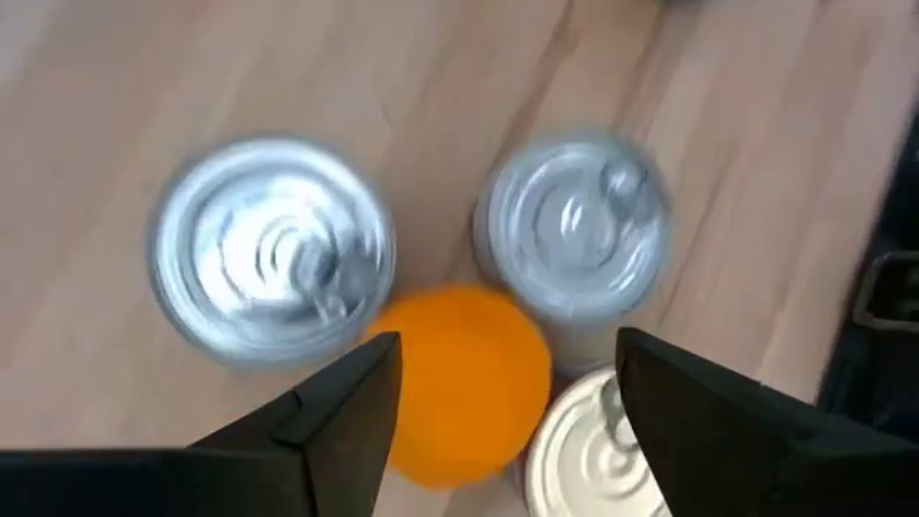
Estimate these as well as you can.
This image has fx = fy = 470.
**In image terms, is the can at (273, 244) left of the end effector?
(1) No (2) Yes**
2

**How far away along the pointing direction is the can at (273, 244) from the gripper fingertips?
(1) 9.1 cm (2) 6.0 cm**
2

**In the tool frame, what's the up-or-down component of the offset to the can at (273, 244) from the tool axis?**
Up 0.5 cm.

